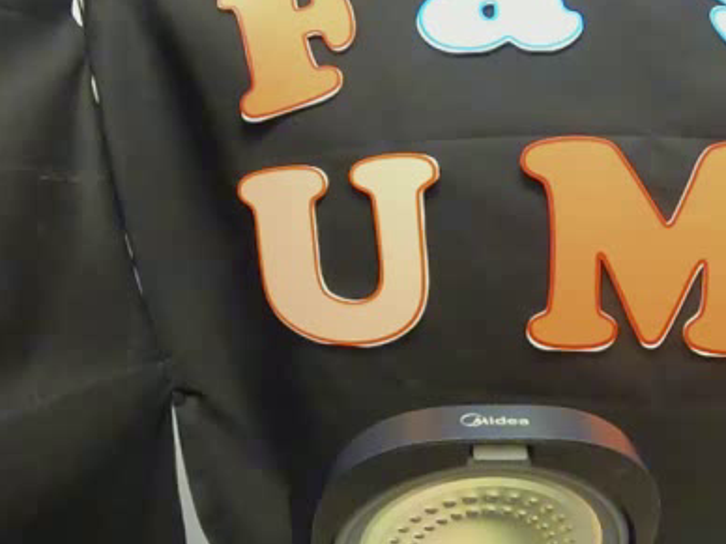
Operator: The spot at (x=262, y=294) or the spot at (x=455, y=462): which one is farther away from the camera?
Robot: spot at (x=262, y=294)
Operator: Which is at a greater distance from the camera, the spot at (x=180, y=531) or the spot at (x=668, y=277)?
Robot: spot at (x=180, y=531)
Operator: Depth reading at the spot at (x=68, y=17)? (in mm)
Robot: 1103
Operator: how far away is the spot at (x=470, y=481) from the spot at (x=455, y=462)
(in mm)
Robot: 25
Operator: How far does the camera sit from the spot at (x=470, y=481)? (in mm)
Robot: 345
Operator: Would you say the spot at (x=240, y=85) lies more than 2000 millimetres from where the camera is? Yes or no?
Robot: no
